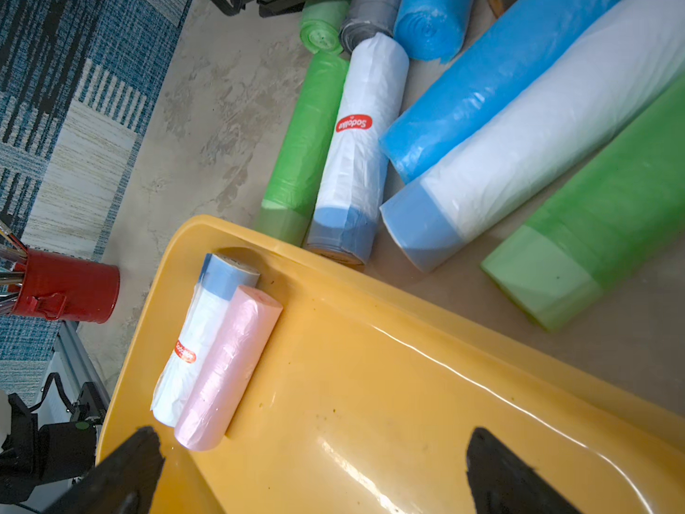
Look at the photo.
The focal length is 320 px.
- Looking from the gripper camera, is the green roll @ <291, 192> or the dark grey roll @ <379, 22> the one closer to the fingertips?
= green roll
- Which horizontal direction in the frame should the gripper slide to get away from the shallow yellow-orange tray @ <335, 469>?
= left
